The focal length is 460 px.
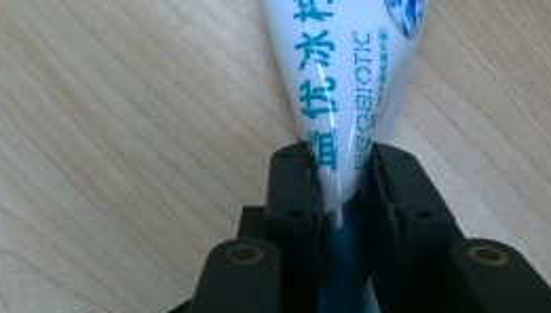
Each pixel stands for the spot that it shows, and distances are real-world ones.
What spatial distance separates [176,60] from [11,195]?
2.20 inches

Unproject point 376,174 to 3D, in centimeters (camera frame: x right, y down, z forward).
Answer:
(2.0, 0.3, 8.8)

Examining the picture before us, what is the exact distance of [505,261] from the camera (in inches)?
2.58

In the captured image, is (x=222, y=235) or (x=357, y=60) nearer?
(x=357, y=60)

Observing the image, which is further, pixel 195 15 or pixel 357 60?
pixel 195 15

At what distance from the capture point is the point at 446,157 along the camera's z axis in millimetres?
121

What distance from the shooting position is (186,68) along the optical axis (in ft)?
0.401

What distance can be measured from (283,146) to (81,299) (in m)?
0.067

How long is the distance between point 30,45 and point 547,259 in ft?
0.490

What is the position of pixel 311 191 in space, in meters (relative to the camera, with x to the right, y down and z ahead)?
(0.007, 0.006, 0.084)

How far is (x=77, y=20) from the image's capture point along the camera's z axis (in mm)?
123

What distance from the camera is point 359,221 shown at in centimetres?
9.0

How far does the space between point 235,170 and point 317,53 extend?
1.81 inches

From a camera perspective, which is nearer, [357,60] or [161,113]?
[357,60]

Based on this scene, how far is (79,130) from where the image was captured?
0.123 meters

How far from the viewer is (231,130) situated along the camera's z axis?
0.122 m

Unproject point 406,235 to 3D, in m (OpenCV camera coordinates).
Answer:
(0.021, 0.013, 0.073)

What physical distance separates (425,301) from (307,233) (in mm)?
23

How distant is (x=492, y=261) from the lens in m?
0.066

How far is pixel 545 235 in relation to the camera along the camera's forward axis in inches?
4.73
